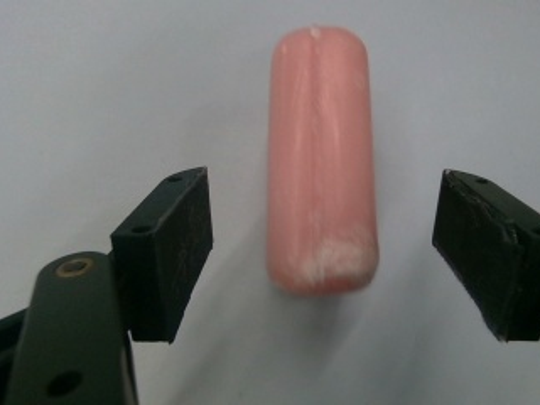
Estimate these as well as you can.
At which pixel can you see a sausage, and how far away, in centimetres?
321,159, 9.5 centimeters
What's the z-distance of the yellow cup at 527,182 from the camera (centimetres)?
Not in frame.
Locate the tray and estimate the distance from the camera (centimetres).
Not in the image.
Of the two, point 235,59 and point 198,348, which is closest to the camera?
point 198,348
